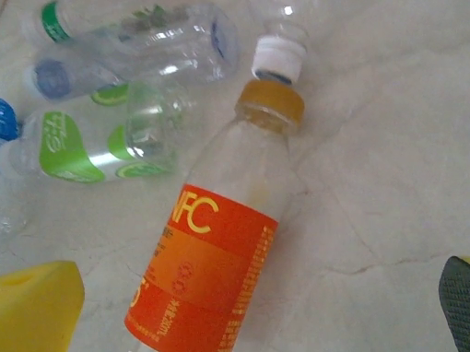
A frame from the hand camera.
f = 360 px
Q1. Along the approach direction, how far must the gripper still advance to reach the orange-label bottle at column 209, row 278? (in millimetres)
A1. roughly 57 mm

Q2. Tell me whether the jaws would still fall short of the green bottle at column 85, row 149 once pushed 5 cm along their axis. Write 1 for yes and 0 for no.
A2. 1

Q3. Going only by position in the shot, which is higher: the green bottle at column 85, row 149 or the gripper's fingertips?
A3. the green bottle at column 85, row 149

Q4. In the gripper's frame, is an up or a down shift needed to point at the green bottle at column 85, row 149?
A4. down

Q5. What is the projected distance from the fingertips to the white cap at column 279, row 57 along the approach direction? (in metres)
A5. roughly 0.151 m

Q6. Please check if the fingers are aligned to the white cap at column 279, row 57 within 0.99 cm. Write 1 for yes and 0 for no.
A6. 0

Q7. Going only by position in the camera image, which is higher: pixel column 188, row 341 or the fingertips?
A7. the fingertips

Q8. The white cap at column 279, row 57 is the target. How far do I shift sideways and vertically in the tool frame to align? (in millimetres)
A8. right 12 mm, up 21 mm

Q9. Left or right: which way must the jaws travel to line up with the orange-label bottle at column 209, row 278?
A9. left

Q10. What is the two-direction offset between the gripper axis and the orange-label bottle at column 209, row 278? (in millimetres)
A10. left 23 mm, down 61 mm

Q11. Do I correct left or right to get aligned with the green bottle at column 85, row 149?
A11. left

